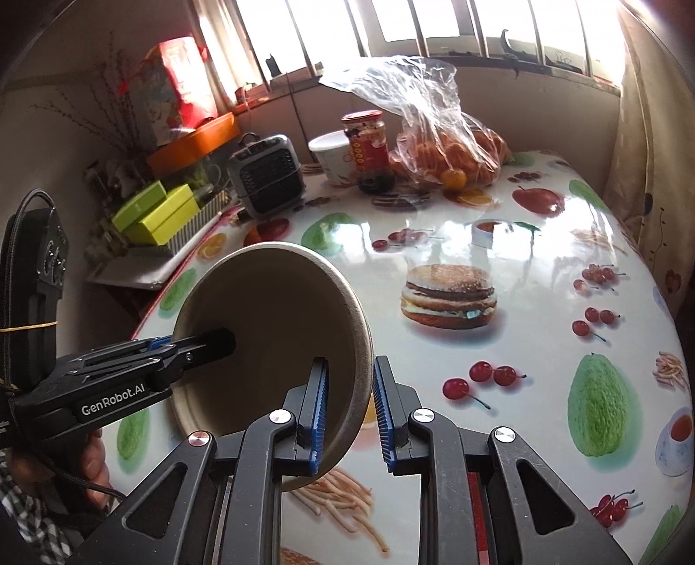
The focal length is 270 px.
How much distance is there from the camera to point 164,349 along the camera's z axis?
0.117 metres

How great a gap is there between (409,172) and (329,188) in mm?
161

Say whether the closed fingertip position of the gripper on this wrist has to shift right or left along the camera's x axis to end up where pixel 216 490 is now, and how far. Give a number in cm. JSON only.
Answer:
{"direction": "left", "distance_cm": 4.0}

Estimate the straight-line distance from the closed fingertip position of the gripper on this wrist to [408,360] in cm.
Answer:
9.9

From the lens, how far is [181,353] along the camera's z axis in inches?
4.78

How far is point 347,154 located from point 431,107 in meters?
0.173

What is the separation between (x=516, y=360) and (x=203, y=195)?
708 mm

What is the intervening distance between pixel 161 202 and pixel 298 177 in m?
0.345

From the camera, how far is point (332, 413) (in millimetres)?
123

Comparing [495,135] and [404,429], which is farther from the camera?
[495,135]

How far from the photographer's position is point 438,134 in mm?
351

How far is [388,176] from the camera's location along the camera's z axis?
40.8 cm

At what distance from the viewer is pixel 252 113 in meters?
0.597

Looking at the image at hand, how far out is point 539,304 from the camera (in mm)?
209

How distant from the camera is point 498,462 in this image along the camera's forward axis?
0.054 meters

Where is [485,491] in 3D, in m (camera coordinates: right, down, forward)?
(0.042, 0.059, 0.056)

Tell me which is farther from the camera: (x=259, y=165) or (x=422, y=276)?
(x=259, y=165)

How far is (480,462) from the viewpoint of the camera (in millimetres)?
62

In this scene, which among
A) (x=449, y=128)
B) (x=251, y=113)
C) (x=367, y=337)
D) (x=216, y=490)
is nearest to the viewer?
(x=216, y=490)

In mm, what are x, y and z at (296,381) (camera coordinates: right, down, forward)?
(-30, 53, 155)

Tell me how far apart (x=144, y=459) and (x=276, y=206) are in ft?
1.439

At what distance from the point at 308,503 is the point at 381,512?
2.11 inches

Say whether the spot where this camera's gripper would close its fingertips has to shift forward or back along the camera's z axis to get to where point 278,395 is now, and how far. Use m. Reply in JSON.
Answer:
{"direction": "forward", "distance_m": 0.026}

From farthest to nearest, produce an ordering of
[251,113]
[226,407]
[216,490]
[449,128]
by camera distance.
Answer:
[251,113]
[449,128]
[226,407]
[216,490]

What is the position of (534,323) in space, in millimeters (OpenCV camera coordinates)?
(170, 25, 199)

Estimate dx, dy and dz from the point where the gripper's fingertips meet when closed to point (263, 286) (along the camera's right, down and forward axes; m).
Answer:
(-0.053, -0.042, 0.030)
